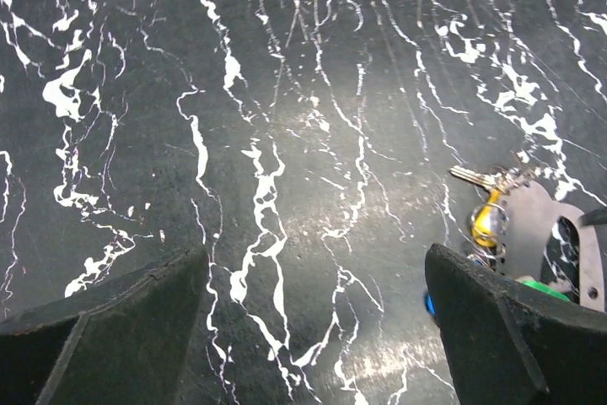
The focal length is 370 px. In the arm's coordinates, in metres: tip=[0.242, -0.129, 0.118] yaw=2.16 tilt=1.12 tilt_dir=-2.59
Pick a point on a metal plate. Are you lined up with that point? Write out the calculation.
Metal plate: pixel (534, 211)
Spot straight below the gripper: (307, 268)
Offset right in the image ≈ 0.167 m
Offset up in the image ≈ 0.041 m
Image right, in the arm's axes = (cos(yaw), sin(yaw)) = (cos(2.16), sin(2.16)) = (-0.556, 0.831)
Image up, in the arm's axes = (-sin(yaw), cos(yaw)) = (-0.831, -0.556)
Move = offset right × image right + offset up × image up = 0.167 × (-0.556, 0.831) + 0.041 × (-0.831, -0.556) = (-0.127, 0.116) m
Target = tip + move = (0.242, -0.129) + (-0.127, 0.116) = (0.115, -0.013) m
Distance to move = √((-0.127)² + 0.116²) = 0.172 m
Lined up (within 0.02 m)? 0.172 ≥ 0.02, so no
